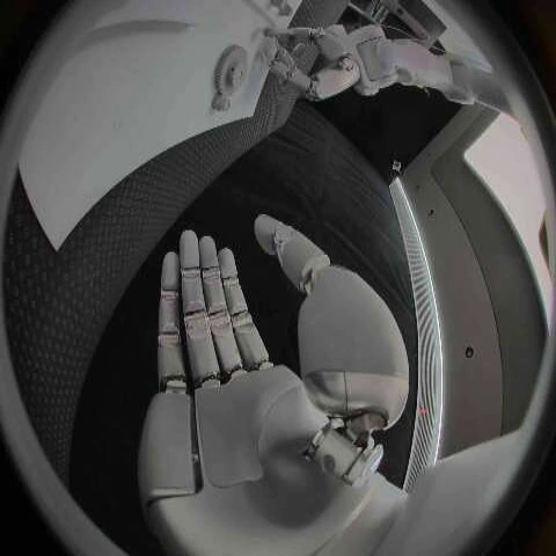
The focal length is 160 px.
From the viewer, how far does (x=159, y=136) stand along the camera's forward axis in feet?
0.36

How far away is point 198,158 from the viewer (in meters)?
0.21

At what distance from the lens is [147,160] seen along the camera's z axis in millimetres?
116

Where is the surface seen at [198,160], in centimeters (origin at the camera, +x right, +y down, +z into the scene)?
(-12.8, -15.9, 21.5)

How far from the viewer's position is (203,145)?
0.665 feet

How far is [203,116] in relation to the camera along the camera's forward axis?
0.508 ft

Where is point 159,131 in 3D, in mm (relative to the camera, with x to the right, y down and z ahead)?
(-121, -123, 107)

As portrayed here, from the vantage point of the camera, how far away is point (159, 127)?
10.5 centimetres

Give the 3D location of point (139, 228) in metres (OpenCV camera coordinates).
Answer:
(-0.183, -0.053, 0.159)

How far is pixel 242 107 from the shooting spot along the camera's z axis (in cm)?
22.5

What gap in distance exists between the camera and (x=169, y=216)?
0.715 ft

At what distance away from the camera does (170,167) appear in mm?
163

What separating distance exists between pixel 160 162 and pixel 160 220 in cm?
8.2

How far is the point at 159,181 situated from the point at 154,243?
90 millimetres

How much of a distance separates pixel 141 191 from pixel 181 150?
0.07 metres
